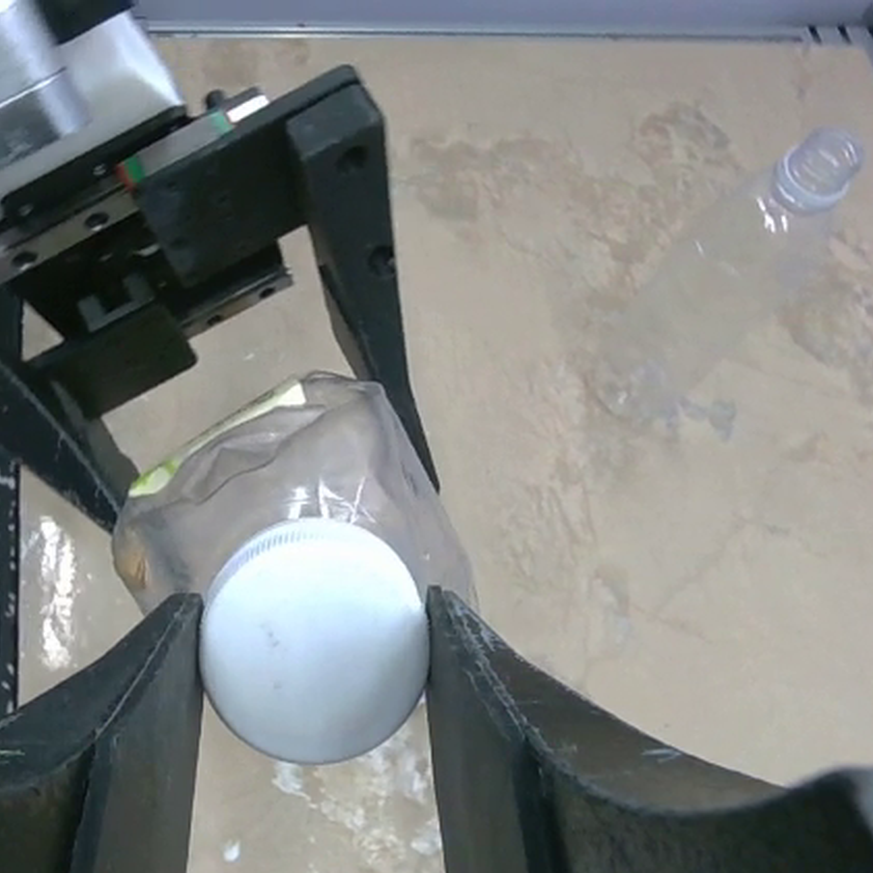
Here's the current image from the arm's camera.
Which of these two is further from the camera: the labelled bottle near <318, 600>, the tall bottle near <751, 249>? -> The tall bottle, by depth.
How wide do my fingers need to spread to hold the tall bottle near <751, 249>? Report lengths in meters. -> Around 0.065 meters across.
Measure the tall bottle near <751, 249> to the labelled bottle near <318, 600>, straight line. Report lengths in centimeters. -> It comes to 36.4 centimeters.
